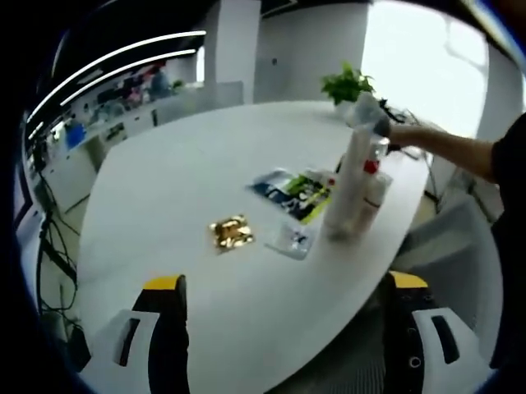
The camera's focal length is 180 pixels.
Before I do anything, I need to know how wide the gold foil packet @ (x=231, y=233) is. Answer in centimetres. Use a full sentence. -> To grasp the gold foil packet @ (x=231, y=233), the gripper must open about 6.0cm.
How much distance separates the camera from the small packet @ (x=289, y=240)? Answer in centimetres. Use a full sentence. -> Measured from the camera, the small packet @ (x=289, y=240) is 27.0cm away.
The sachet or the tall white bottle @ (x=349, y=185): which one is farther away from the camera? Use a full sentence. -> Of the sachet and the tall white bottle @ (x=349, y=185), the more remote from the camera is the sachet.
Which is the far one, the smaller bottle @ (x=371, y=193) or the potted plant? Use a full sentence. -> From the camera's viewpoint, the farther of the smaller bottle @ (x=371, y=193) and the potted plant is the potted plant.
